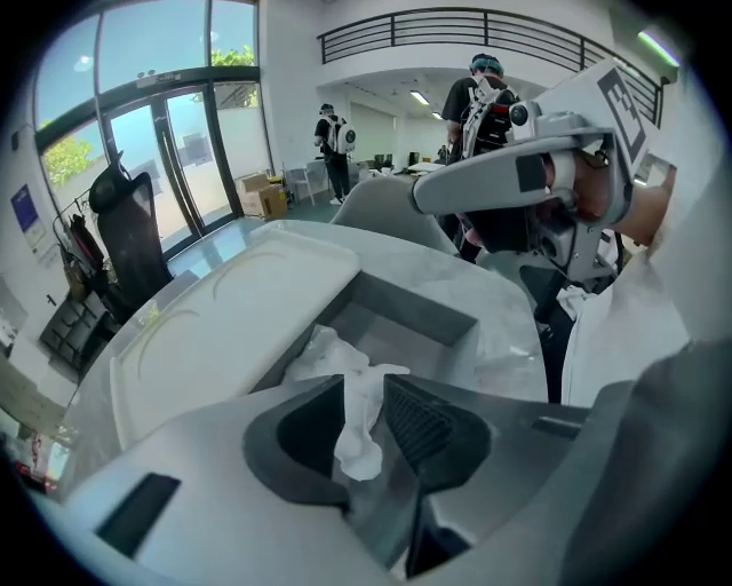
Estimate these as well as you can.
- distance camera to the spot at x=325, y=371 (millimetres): 135
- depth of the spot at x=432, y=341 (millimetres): 175
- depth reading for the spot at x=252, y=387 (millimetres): 89
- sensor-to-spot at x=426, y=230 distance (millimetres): 568
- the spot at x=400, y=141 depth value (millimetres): 4927
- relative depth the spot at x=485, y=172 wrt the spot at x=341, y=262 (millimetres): -101
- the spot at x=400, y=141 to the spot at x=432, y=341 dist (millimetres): 7361
